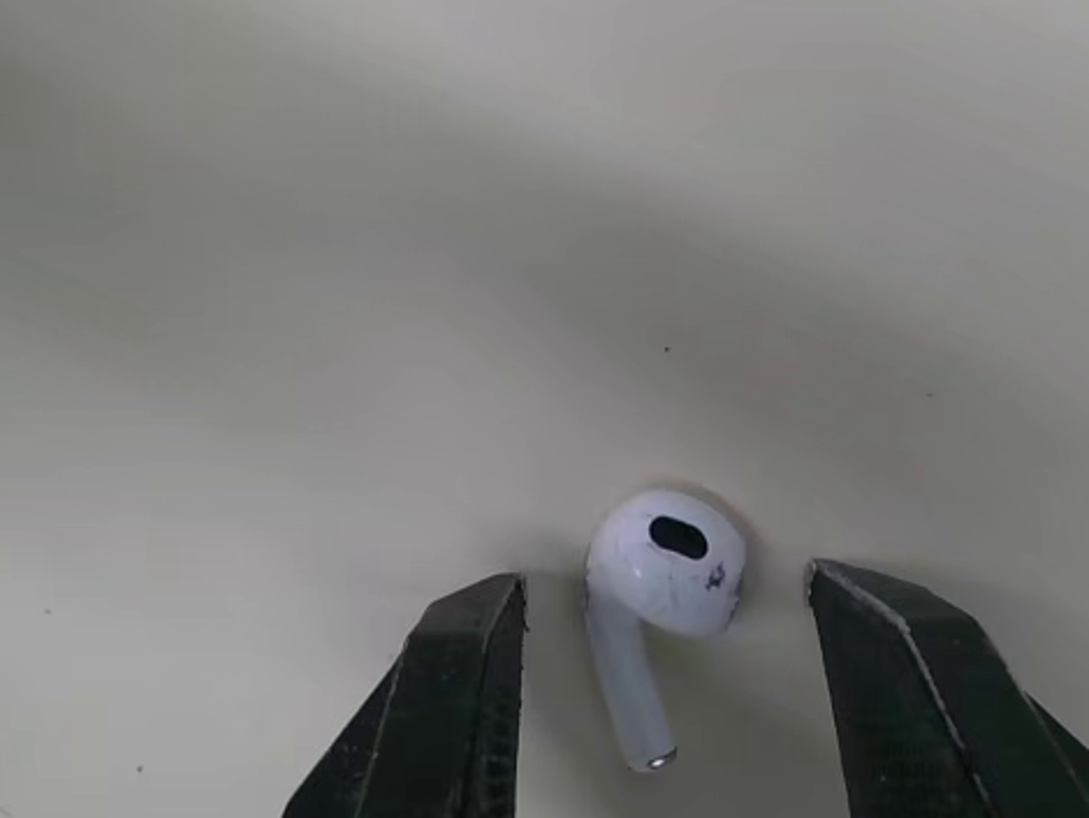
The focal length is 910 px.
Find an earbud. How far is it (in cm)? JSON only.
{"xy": [666, 564], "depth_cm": 10.4}
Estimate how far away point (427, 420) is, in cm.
11.0
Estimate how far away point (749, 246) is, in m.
0.105
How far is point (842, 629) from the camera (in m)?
0.090
